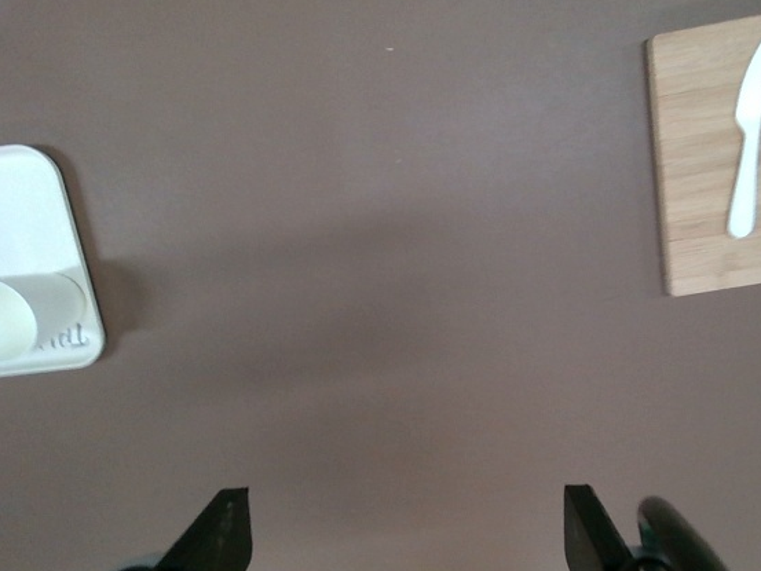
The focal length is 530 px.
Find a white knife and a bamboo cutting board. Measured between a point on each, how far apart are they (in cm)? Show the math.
White knife: at (752, 92), depth ≈ 47.4 cm
Bamboo cutting board: at (697, 63), depth ≈ 47.1 cm
Difference across the image ≈ 5.7 cm
Depth difference = 47.4 - 47.1 = 0.3 cm
Straight-line distance = sqrt(difference across the image^2 + depth difference^2) = sqrt(5.7^2 + 0.3^2) = 5.7 cm
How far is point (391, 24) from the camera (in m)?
0.476
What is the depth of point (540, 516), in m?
0.589
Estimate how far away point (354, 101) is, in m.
0.492
